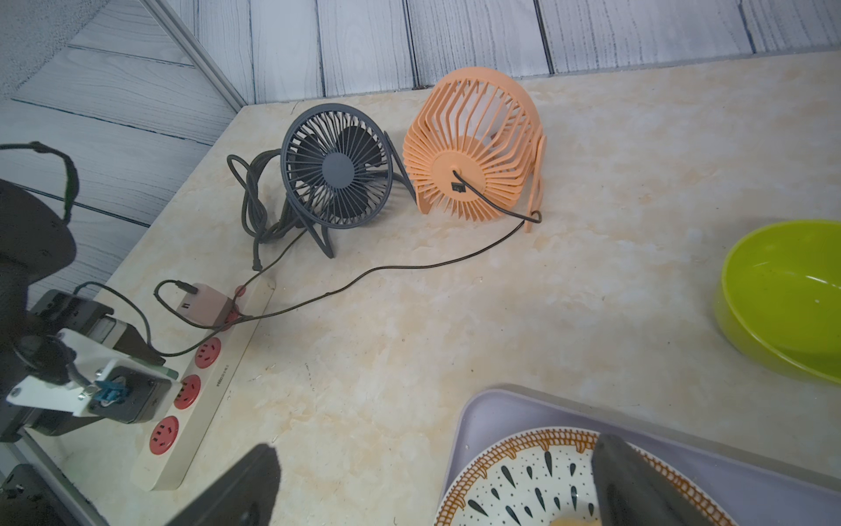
Query: how far away is the orange fan near [473, 146] from the camera in this shot
Result: 29.6 centimeters.
Query: how far to strafe and how far to raise or lower to aim at the dark blue fan near [336, 168]
Result: 10.3 centimeters to the left, then 4.3 centimeters up.
Query: how much do we shift the wrist sideways to center the fingers on the orange fan near [473, 146]
Result: 5.0 centimeters to the right.
Query: What's the remaining forward stroke to the dark blue fan near [336, 168]?
Result: 30.7 centimeters.
